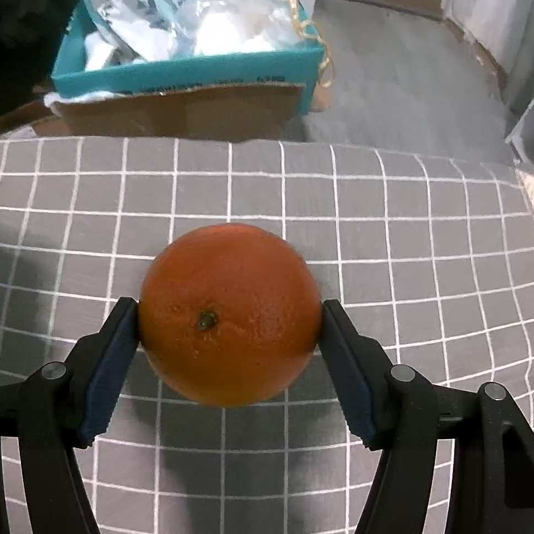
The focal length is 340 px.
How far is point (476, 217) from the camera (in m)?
0.233
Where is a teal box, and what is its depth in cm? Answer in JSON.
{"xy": [296, 65], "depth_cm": 39.1}
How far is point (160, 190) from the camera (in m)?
0.249
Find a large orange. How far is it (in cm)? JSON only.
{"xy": [231, 305], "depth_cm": 9.5}
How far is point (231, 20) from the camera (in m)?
0.391
